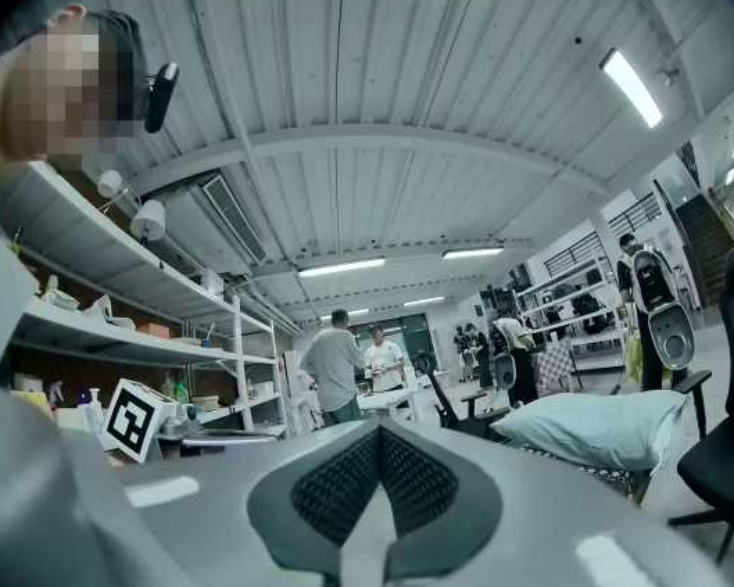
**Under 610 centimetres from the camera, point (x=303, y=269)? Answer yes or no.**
Yes

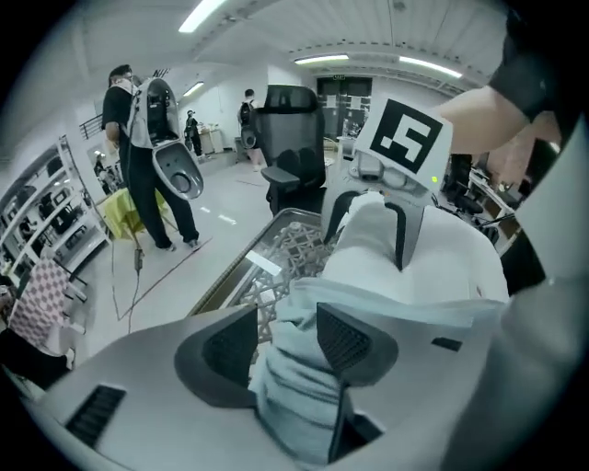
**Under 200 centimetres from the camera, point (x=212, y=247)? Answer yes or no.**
Yes

